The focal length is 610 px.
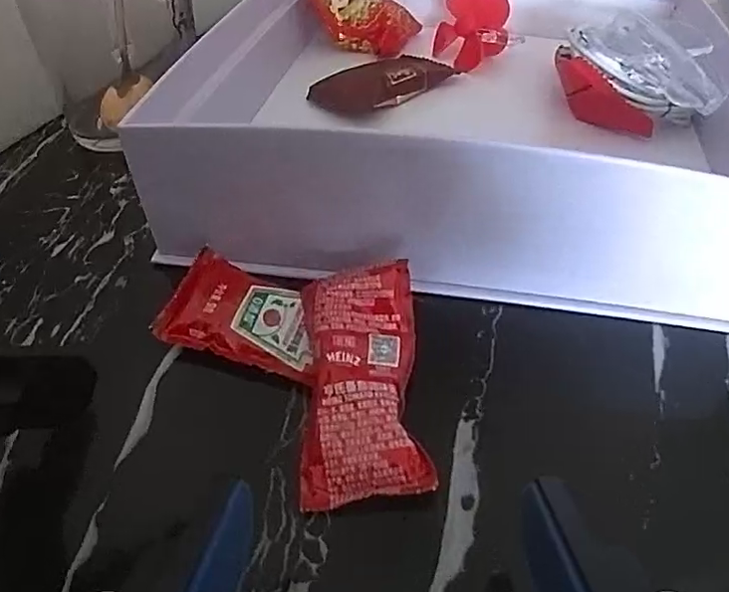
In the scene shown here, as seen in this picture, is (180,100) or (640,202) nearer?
(640,202)

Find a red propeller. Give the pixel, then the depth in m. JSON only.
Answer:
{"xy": [473, 27], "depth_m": 0.294}

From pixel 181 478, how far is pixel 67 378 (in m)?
0.05

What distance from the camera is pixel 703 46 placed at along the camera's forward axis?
231 mm

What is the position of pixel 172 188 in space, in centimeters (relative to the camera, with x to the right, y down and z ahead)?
(-6.3, -3.6, 19.2)

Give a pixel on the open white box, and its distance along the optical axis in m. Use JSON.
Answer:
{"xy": [446, 215], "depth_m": 0.177}

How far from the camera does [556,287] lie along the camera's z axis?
18.8 centimetres

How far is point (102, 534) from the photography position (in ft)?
0.48

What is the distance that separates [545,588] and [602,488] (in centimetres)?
6.2

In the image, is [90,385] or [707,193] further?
[707,193]

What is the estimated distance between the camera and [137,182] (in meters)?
0.19

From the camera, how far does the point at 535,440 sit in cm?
16.1

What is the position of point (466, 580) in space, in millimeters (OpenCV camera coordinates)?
(25, 69, 136)

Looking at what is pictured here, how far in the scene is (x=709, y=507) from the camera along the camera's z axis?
5.55 inches

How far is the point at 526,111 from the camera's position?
0.896 feet

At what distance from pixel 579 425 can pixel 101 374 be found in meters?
0.15

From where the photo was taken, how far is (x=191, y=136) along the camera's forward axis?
176 millimetres

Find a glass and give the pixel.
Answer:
[99, 16]

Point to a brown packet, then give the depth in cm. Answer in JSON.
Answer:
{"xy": [376, 86], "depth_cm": 27.0}

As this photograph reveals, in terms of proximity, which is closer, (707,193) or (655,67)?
(707,193)

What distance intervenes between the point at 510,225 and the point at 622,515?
8.8cm
